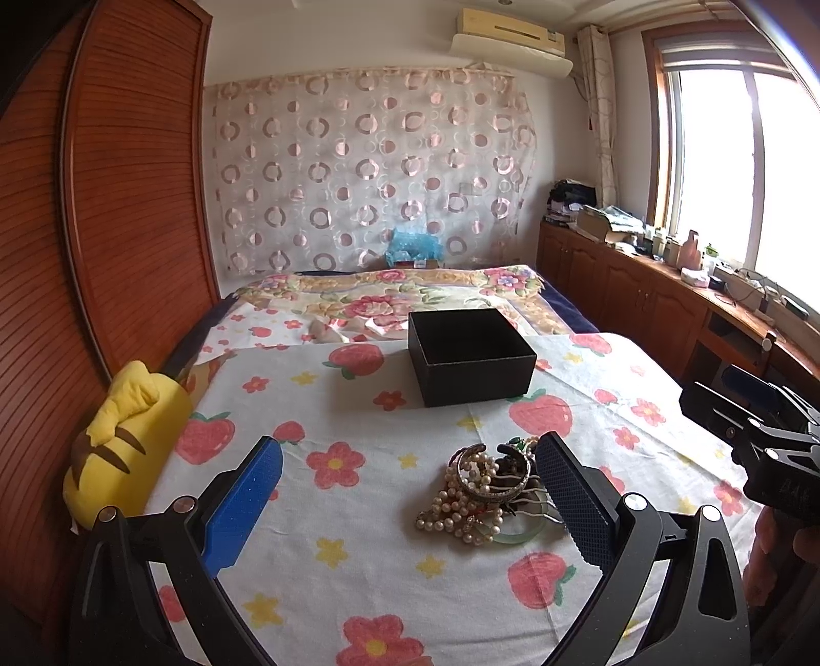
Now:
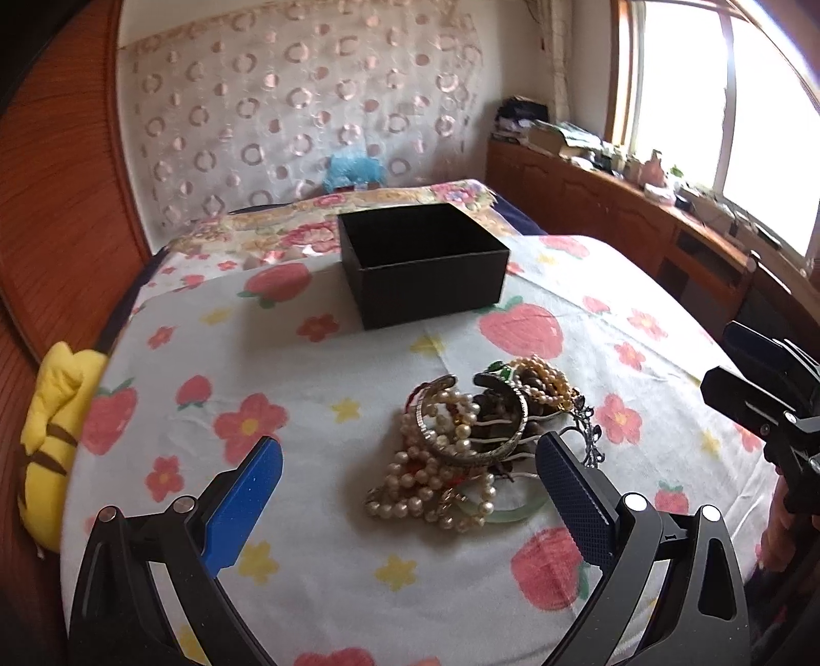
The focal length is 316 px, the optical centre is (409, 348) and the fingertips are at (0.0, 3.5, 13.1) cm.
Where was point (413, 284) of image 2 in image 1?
[464, 379]
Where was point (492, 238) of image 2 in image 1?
[525, 344]
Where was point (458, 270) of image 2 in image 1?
[497, 369]
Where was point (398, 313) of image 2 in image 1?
[451, 397]
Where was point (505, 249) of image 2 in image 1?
[533, 354]
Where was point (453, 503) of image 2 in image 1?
[474, 525]
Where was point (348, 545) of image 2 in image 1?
[400, 546]
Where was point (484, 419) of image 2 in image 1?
[501, 474]
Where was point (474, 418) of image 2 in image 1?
[494, 473]
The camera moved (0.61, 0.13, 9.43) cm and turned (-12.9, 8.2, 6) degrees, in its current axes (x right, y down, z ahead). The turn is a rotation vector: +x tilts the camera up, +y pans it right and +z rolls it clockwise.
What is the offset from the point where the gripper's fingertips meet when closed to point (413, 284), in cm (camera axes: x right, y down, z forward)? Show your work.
In image 1: (464, 379)
Lens distortion: too large to triangulate
Depth by eye: about 23.7 cm
Right of the camera = (x - centre x) * depth / focal length = (413 - 409) * 23.7 / 316 = 0.3 cm
Down from the camera = (y - centre y) * depth / focal length = (284 - 348) * 23.7 / 316 = -4.8 cm
Offset = (right, down, depth) - fingertips = (0.3, -4.8, 23.7) - (0.0, 3.5, 13.1) = (0.3, -8.3, 10.6) cm
Would the fingertips close on that exact spot? no
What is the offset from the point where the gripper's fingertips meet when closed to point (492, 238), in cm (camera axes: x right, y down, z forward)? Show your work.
In image 1: (525, 344)
Lens distortion: too large to triangulate
Depth by eye: about 26.3 cm
Right of the camera: about 7.4 cm
Down from the camera: about -9.7 cm
Offset = (right, down, depth) - fingertips = (7.4, -9.7, 26.3) - (0.0, 3.5, 13.1) = (7.4, -13.2, 13.2) cm
Would the fingertips close on that exact spot? no
